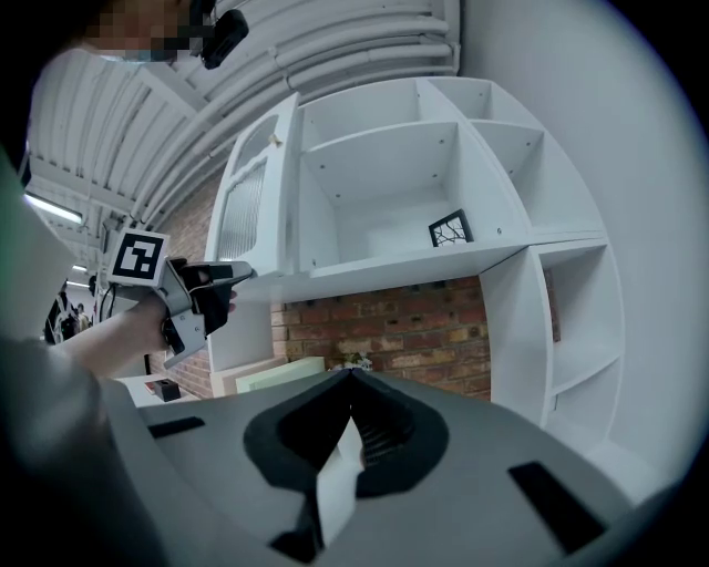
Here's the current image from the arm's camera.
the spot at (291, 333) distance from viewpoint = 24 inches
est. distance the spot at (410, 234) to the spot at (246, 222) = 17 inches
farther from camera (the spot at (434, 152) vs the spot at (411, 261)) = the spot at (434, 152)
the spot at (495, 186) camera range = 9 inches
